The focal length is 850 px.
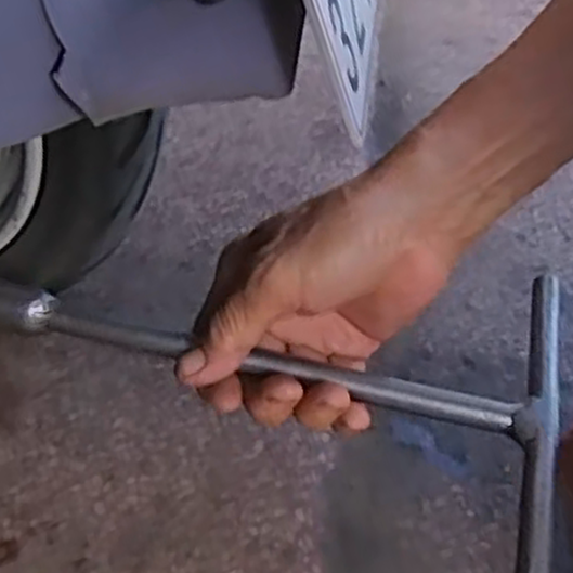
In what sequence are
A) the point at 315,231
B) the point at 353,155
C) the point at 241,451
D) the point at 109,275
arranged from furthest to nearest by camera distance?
the point at 353,155, the point at 109,275, the point at 241,451, the point at 315,231

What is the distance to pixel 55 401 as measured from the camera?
17.37 inches

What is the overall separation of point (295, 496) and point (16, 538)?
0.412 ft

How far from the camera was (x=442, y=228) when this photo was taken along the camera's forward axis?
0.340m

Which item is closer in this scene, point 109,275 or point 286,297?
point 286,297

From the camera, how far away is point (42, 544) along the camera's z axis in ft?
1.246

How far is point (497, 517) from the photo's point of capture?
1.392 ft

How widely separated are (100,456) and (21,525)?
0.048 m

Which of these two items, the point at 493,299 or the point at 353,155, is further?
the point at 353,155

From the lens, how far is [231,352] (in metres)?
0.343

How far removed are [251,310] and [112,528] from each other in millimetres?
128

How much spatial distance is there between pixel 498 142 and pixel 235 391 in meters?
0.147

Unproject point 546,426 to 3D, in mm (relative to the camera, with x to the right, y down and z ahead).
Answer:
(103, 55, 342)

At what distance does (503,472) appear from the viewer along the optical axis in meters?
0.445

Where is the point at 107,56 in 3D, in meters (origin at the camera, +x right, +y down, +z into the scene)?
(-0.055, -0.071, 0.258)

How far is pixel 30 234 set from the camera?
0.416 metres

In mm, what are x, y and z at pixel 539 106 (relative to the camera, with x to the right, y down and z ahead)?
(102, -72, 337)

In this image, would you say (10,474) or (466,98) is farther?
(10,474)

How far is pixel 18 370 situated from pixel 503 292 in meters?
0.298

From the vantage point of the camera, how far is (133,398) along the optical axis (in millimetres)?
444

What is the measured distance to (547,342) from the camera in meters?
0.374

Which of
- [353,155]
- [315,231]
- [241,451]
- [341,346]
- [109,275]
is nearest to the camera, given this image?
[315,231]

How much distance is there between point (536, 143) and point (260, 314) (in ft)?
0.430
